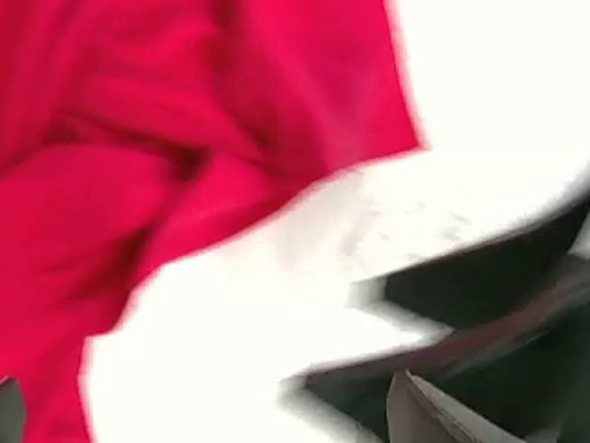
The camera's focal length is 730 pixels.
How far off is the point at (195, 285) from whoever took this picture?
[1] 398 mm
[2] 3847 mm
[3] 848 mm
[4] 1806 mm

[1]

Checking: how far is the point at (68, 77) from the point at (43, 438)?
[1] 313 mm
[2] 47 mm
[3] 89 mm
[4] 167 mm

[4]

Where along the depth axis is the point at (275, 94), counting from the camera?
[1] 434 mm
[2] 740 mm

[1]

